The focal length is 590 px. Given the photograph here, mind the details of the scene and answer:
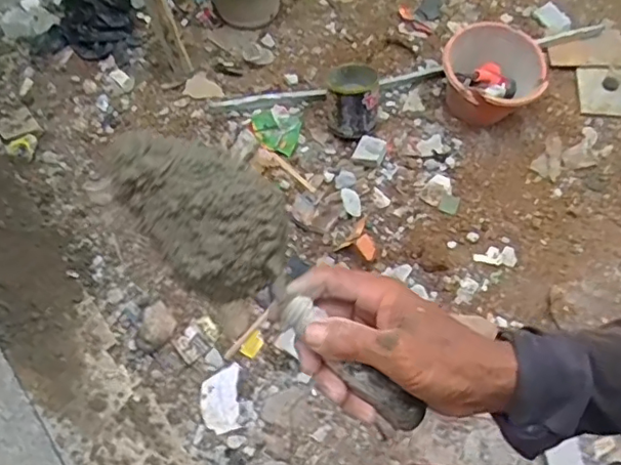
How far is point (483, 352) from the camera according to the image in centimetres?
39.3

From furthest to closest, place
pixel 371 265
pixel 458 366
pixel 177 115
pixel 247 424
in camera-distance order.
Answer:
pixel 177 115, pixel 371 265, pixel 247 424, pixel 458 366

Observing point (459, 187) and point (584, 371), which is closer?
point (584, 371)

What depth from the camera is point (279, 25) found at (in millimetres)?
2010

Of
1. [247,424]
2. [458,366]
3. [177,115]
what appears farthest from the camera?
[177,115]

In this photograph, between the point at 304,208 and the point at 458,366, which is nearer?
the point at 458,366

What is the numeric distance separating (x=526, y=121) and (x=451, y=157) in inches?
11.24

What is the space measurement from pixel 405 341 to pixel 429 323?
0.027 metres

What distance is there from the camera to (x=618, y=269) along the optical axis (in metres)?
1.591

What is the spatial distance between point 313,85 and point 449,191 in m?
0.548

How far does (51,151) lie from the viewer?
1.824m

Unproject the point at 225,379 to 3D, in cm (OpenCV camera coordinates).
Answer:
(-21.2, 36.9, 147.1)

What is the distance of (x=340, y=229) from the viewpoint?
161.7cm

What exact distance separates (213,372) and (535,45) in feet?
4.495

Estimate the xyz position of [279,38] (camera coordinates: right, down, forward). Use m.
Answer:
(-0.106, -0.659, 1.988)

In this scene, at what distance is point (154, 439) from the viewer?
1.403m

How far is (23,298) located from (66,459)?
1.452 feet

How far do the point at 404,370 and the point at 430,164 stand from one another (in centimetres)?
141.4

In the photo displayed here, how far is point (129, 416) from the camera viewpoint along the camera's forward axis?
56.17 inches

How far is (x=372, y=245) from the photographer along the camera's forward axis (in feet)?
5.155

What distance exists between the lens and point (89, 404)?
1434mm

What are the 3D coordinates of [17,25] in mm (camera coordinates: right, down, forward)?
(-1017, -721, 2036)
